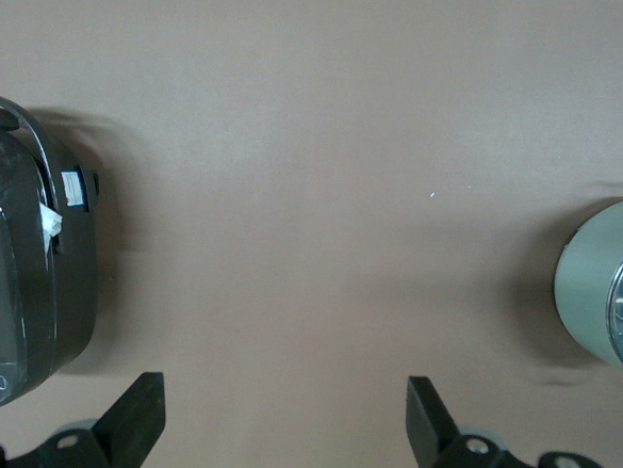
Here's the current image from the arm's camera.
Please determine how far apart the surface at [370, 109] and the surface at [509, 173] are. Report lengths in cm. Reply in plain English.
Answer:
That's roughly 22.4 cm.
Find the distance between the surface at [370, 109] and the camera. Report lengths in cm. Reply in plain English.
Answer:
It's 59.4 cm away.
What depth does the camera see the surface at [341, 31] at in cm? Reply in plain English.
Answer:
58.0 cm from the camera.
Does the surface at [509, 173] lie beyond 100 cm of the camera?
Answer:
No.
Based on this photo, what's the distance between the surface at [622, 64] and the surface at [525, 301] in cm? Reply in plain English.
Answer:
I'd say 35.9 cm.
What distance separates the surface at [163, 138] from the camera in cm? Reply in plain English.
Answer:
That's 60.9 cm.
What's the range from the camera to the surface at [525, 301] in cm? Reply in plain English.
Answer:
It's roughly 62.7 cm from the lens.
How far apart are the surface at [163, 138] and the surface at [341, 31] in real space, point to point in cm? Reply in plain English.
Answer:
Somewhere around 29.7 cm.
